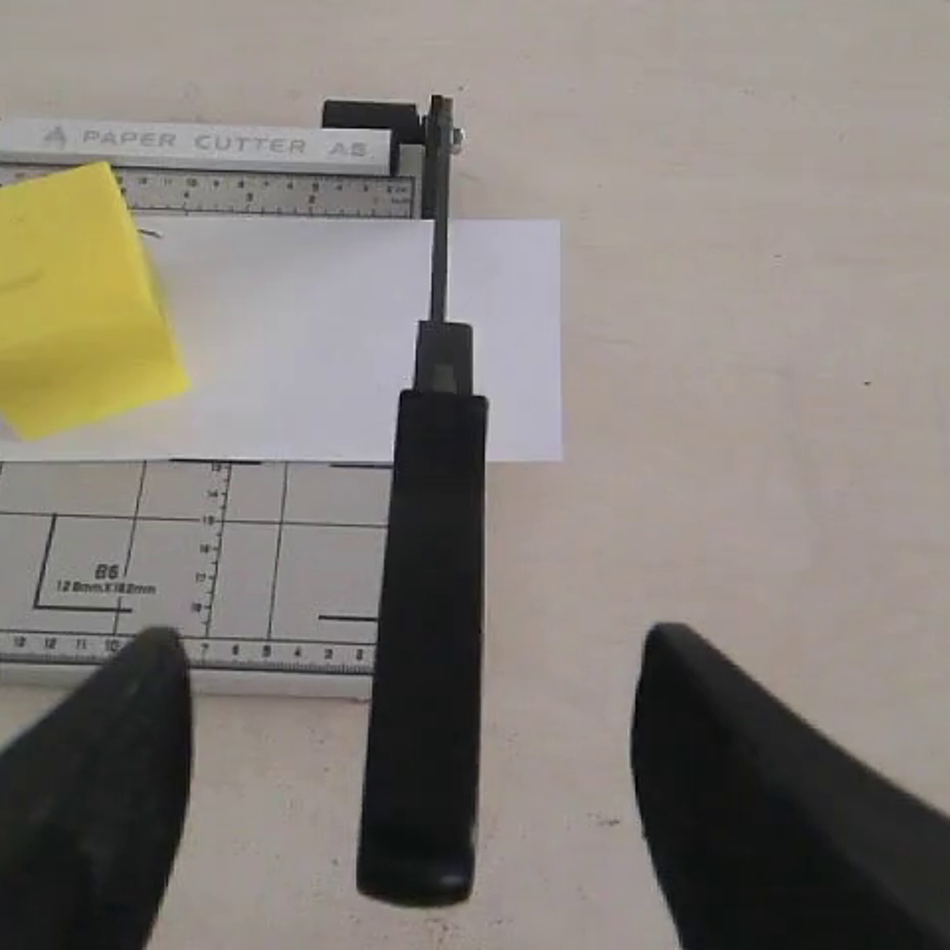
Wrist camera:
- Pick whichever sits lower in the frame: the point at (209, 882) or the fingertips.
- the point at (209, 882)
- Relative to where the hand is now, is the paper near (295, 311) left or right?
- left
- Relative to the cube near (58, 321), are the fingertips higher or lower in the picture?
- lower
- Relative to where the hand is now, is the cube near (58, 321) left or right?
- left
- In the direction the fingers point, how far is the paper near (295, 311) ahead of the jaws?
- approx. 0.265 m
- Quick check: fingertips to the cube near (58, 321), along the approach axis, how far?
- approx. 0.197 m
